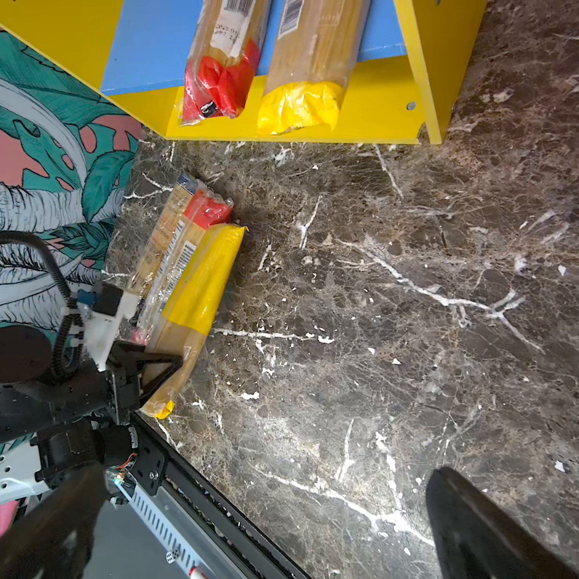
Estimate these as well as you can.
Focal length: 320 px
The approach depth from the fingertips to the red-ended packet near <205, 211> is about 42.7 cm.
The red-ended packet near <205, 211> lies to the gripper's left.
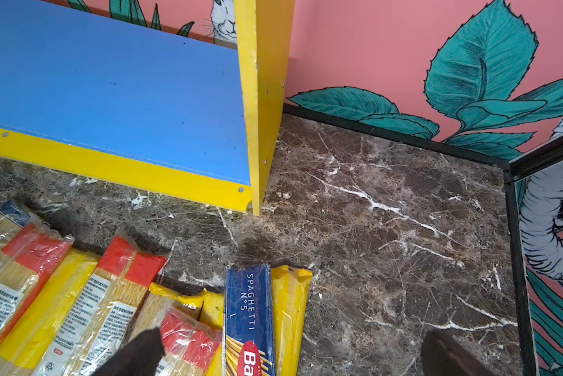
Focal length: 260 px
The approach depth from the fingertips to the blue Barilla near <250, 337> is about 17.3 cm.
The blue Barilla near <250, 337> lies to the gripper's left.
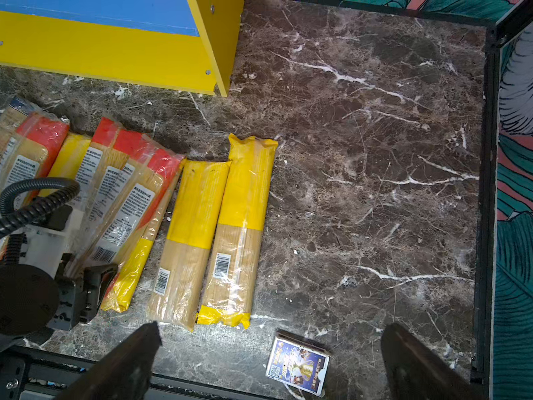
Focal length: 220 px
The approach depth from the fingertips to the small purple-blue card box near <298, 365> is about 15.7 cm.
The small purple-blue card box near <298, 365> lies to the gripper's right.
